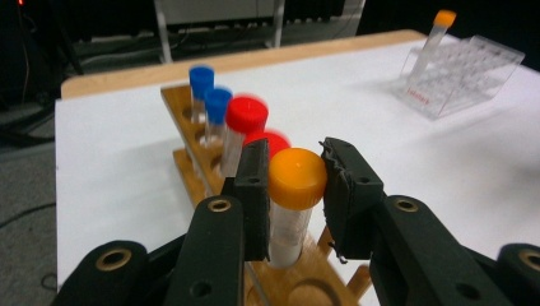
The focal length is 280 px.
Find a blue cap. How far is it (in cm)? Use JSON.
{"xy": [218, 96], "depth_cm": 15.8}
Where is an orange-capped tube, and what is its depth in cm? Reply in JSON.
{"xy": [297, 170], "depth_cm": 8.9}
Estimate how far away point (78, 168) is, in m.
0.27
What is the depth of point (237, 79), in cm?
42.3
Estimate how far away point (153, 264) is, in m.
0.07
